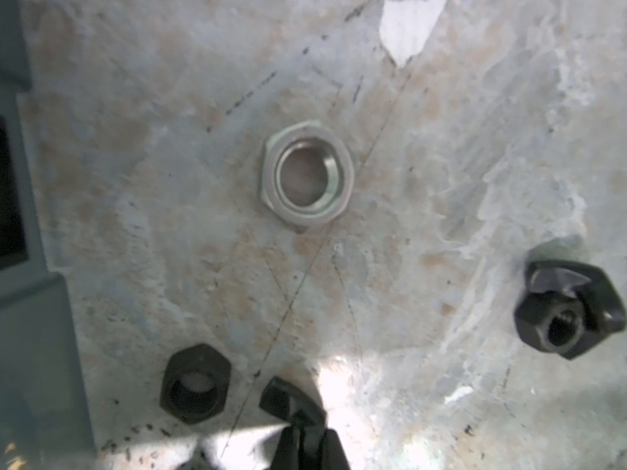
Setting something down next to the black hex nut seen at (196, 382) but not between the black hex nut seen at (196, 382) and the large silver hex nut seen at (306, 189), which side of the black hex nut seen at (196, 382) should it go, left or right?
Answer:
left
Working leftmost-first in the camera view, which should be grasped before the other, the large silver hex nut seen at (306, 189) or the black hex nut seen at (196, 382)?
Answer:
the black hex nut
